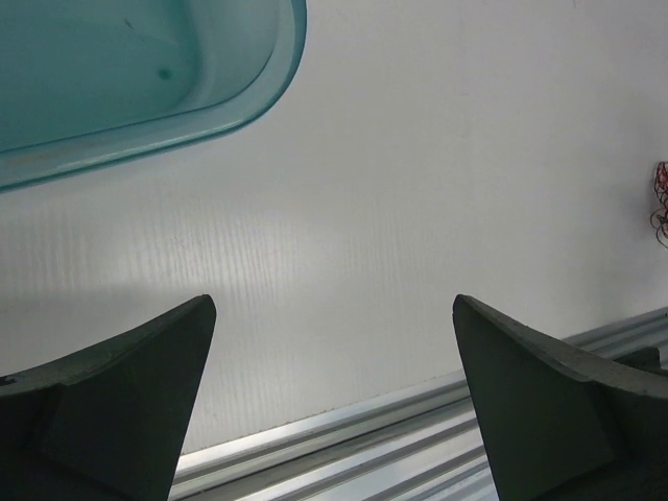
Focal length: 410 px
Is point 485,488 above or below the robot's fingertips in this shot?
Below.
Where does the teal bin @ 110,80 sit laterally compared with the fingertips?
Left 12.8 centimeters.
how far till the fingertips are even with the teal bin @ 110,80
16.0 centimeters.
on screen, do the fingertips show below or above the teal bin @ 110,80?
Below.
